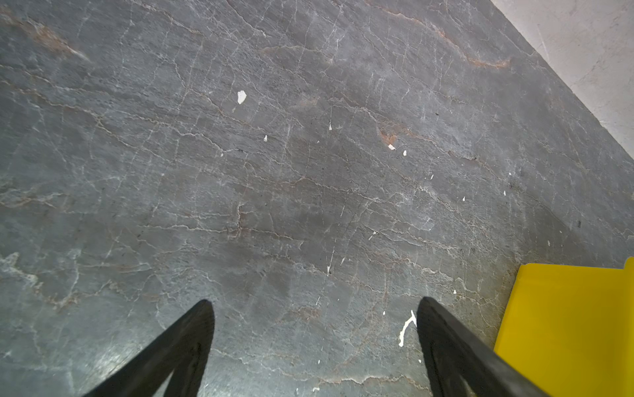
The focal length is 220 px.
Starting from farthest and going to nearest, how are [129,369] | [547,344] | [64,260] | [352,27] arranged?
1. [352,27]
2. [547,344]
3. [64,260]
4. [129,369]

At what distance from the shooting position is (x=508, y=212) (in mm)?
225

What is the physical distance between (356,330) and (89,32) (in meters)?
0.258

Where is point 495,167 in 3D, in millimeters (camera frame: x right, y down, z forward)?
(186, -21, 232)

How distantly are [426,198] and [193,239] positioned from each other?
0.606 feet

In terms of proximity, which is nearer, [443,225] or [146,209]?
[146,209]

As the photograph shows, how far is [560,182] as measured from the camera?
262 millimetres

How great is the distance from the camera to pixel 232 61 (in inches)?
6.67

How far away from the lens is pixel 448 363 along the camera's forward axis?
79mm

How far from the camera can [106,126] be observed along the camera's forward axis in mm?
137

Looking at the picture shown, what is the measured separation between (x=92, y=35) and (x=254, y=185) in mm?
138

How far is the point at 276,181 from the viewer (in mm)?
161

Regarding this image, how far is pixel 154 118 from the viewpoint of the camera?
0.479ft

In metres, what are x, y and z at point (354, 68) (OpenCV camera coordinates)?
(0.034, -0.102, 0.202)

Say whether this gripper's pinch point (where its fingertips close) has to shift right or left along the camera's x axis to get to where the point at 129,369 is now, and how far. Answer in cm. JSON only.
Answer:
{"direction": "left", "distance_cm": 5.1}

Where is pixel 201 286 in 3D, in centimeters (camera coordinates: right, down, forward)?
(-7.0, 5.5, 13.6)

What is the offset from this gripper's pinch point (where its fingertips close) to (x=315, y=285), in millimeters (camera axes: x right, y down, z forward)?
(0, 12, 61)

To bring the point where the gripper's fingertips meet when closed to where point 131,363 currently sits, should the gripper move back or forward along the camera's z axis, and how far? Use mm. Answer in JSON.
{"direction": "back", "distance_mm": 32}

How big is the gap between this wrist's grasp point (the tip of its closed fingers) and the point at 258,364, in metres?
0.074

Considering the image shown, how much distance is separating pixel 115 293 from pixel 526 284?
0.306 meters

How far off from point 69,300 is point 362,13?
0.973 ft

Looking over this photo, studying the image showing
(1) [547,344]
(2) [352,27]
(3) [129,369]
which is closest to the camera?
(3) [129,369]

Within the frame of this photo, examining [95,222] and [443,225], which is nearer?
[95,222]

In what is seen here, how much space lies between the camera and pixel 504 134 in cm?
24.7

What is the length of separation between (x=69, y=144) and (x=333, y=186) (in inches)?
6.50

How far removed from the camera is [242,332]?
137mm

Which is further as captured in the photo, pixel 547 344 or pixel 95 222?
pixel 547 344
